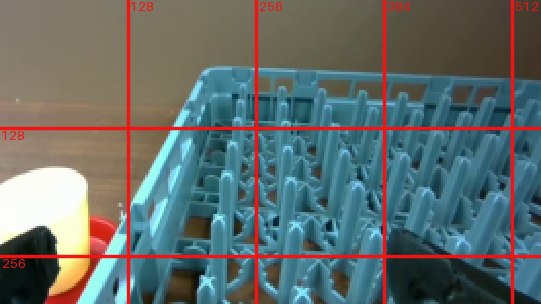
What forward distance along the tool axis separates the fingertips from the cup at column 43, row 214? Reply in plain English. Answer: Around 5.1 inches to go.
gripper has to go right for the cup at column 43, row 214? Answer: No
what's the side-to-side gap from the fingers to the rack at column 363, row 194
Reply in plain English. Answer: About 4.4 inches right.
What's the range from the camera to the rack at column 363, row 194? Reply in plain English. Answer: 10.8 inches.
